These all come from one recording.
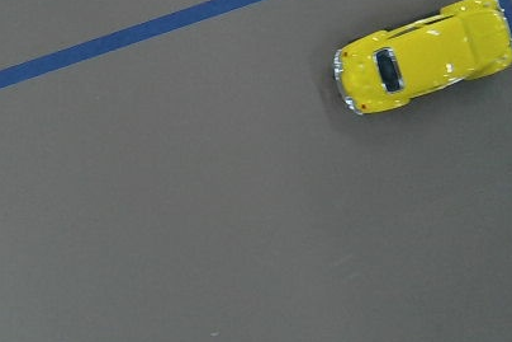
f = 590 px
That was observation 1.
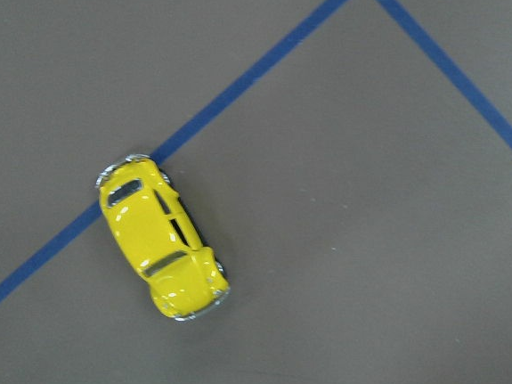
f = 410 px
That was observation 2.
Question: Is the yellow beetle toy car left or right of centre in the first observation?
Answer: Right.

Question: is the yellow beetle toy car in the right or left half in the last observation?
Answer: Left.

